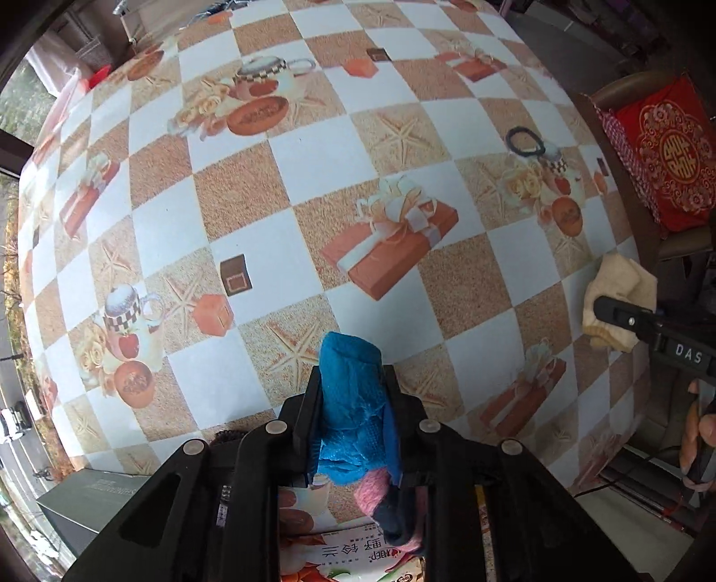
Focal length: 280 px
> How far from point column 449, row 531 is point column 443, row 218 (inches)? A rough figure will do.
7 inches.
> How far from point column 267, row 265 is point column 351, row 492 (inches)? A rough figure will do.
7 inches.
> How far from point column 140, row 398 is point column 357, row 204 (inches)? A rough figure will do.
9 inches.
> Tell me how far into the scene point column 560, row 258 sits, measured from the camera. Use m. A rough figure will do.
0.20 metres.
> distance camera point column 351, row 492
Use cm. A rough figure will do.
18 centimetres.
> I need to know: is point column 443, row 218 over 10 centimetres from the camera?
Yes.
